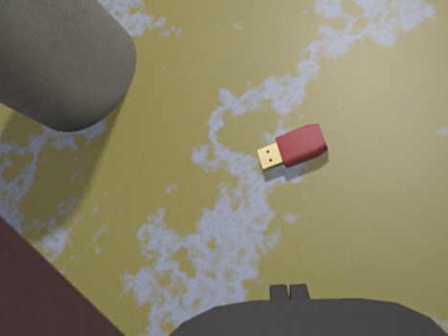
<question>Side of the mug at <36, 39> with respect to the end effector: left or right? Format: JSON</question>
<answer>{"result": "left"}</answer>
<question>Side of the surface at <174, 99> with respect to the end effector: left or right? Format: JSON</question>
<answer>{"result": "left"}</answer>
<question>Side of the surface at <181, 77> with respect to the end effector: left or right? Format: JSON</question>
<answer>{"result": "left"}</answer>
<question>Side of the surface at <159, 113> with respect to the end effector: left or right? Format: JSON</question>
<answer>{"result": "left"}</answer>
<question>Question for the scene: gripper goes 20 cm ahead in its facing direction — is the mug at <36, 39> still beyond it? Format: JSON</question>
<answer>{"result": false}</answer>
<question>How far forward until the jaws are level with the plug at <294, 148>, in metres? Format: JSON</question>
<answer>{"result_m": 0.072}</answer>
